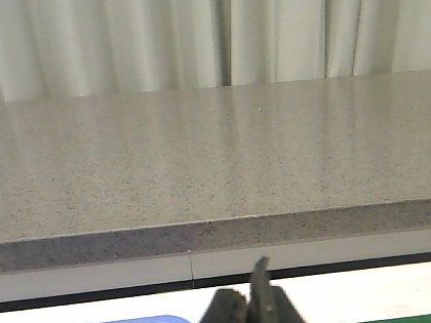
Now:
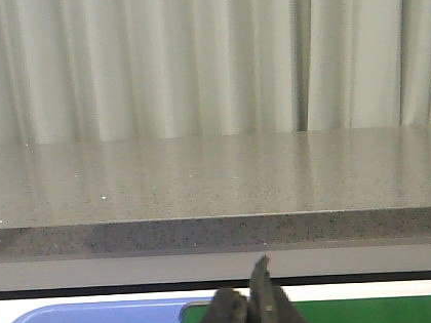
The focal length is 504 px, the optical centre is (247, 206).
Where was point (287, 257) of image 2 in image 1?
[211, 259]
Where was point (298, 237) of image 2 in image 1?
[222, 242]
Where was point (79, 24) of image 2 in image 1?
out of view
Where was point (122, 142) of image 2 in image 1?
[29, 102]
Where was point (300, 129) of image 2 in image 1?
[223, 83]
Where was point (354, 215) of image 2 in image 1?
[278, 219]
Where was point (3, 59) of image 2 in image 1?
out of view
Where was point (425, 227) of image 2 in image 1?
[346, 225]
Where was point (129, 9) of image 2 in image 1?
out of view
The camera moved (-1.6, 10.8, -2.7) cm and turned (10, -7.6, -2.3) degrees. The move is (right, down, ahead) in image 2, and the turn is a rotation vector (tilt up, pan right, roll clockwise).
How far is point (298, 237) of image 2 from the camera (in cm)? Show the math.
Match in image 1: (222, 242)
Lens distortion: small
With the camera's turn undone = (222, 242) rotated by (-10, 7.6, 2.3) degrees = (286, 333)
Shift in y = 333 - 237 = 96 px
Pixels from centre = 333 - 206 = 127 px
Depth = (focal length * move down - pixels from centre * move ahead) / shift = (504 * 10.8 - 127 * (-2.7)) / 96 = (5443.2 - (-342.9)) / 96 = 5786.1 / 96 = 60.3 cm
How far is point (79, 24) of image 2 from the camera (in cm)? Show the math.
Match in image 1: out of view, so can't triangulate
Depth by eye ≈ 108.4 cm
